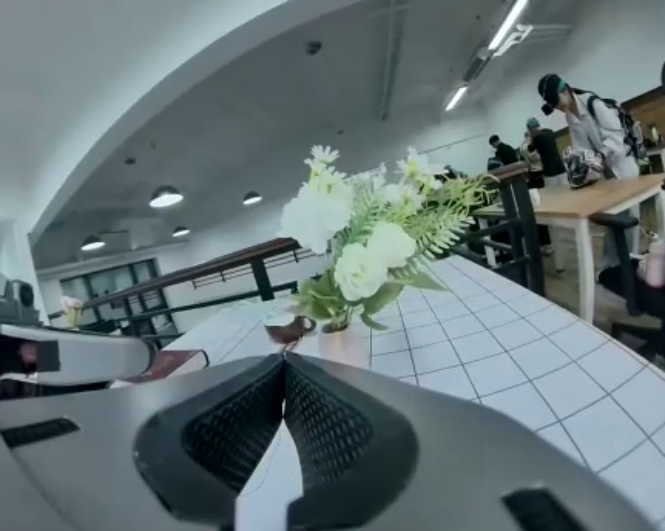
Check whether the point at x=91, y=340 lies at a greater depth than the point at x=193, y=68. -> no
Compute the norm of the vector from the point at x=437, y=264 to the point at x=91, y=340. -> 84.1 centimetres
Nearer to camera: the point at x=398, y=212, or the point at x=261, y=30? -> the point at x=398, y=212
